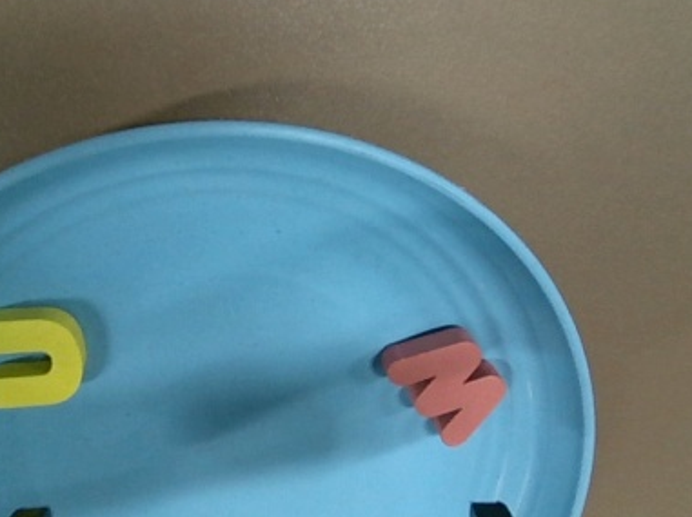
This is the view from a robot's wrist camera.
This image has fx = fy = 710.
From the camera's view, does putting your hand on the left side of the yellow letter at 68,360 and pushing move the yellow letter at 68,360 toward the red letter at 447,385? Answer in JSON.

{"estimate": "yes"}

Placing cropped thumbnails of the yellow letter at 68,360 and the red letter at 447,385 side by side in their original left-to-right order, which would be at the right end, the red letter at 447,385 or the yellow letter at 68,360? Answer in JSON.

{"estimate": "the red letter"}

